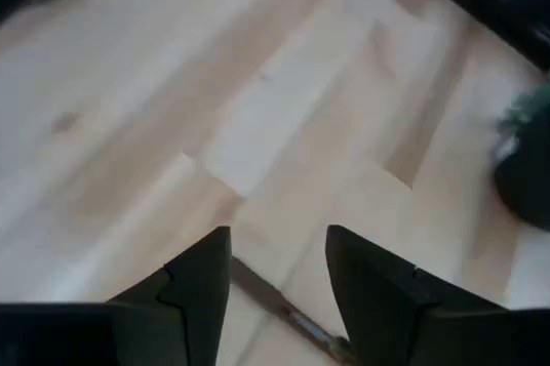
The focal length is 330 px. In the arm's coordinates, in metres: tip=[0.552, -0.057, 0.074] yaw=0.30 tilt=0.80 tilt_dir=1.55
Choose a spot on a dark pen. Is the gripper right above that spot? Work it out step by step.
Dark pen: at (276, 301)
Spot straight below the gripper: (229, 271)
Gap right in the picture ≈ 0.025 m
Gap up in the picture ≈ -0.015 m
Picture right, in the arm's axes = (cos(yaw), sin(yaw)) = (cos(0.30), sin(0.30)) = (0.955, 0.296)
Picture up, in the arm's axes = (-sin(yaw), cos(yaw)) = (-0.296, 0.955)
Move = gap right * picture right + gap up * picture up = 0.025 * (0.955, 0.296) + (-0.015) * (-0.296, 0.955) = (0.028, -0.007) m
New position = tip + move = (0.552, -0.057) + (0.028, -0.007) = (0.580, -0.064) m
Distance to move = sqrt(0.028^2 + (-0.007)^2) = 0.029 m
Lined up (within 0.02 m)? 0.029 >= 0.02, so no
